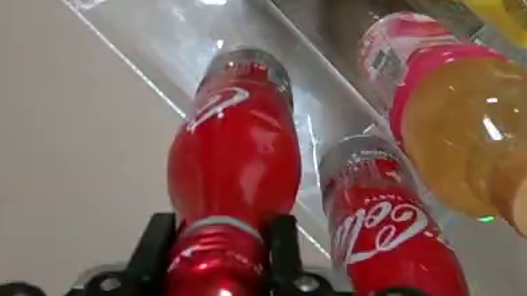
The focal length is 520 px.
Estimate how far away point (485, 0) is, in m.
0.27
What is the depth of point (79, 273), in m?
0.52
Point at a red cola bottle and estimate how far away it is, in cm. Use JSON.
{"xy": [237, 152], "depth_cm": 17.3}
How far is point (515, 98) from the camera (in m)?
0.20
